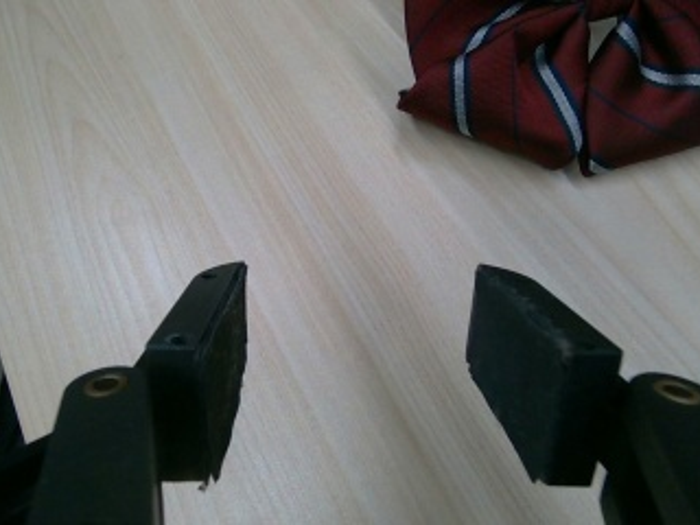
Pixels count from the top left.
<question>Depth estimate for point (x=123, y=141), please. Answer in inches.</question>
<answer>About 8.3 in.</answer>
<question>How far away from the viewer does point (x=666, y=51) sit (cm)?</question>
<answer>About 16.9 cm.</answer>
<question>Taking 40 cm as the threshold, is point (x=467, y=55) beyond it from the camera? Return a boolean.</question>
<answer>false</answer>
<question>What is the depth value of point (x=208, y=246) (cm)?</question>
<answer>Roughly 19.1 cm.</answer>
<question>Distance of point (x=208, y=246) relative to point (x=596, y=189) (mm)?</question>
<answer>About 151 mm, straight-line.</answer>
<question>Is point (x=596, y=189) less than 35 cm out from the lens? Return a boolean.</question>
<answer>true</answer>
